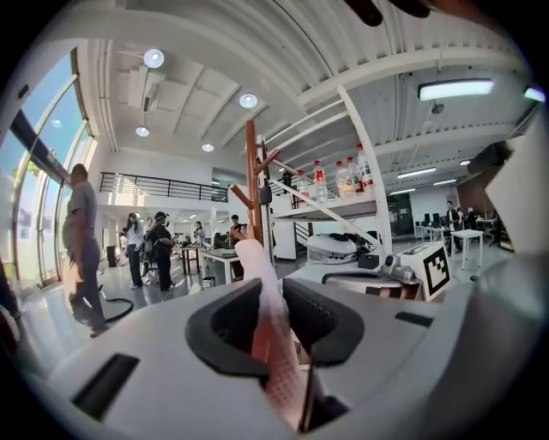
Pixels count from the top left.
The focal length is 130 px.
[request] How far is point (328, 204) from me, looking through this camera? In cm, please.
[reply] approx. 50.5 cm
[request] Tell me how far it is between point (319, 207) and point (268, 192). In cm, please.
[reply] approx. 27.8 cm
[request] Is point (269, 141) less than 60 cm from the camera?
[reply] no
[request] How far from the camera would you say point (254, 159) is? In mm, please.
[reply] approx. 330 mm
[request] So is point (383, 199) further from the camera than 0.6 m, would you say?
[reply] no
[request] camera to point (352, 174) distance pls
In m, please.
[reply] approx. 0.496 m
